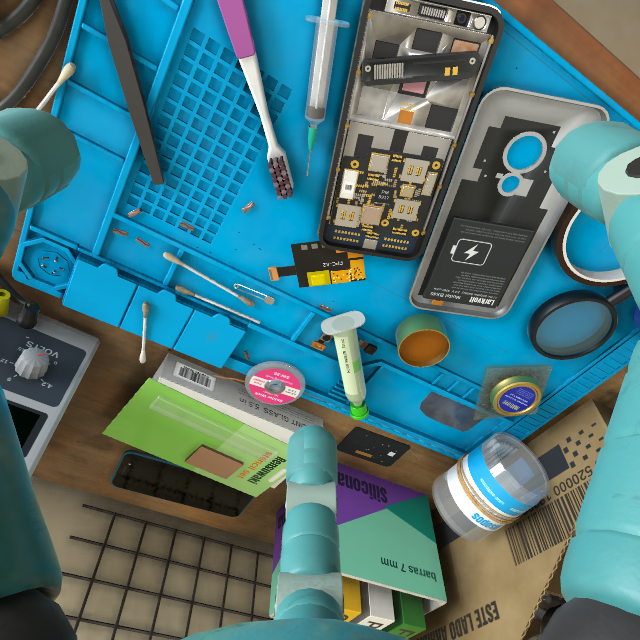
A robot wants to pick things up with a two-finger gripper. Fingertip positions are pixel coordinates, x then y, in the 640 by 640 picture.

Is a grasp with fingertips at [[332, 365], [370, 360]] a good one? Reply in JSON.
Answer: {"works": true}

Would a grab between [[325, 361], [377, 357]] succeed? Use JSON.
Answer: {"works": true}

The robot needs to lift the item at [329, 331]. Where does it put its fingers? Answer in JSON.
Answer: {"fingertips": [[327, 367], [376, 361]]}

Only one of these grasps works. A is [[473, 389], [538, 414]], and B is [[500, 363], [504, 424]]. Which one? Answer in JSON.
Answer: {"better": "A", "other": "blocked"}

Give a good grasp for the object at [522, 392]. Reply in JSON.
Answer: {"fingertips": [[478, 405], [551, 380]]}

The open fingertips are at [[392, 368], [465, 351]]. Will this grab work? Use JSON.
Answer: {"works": false, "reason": "slips"}

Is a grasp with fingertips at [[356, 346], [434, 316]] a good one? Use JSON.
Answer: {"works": false, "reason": "finger_hits_object"}

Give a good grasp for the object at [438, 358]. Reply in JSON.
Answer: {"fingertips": [[382, 345], [460, 327]]}

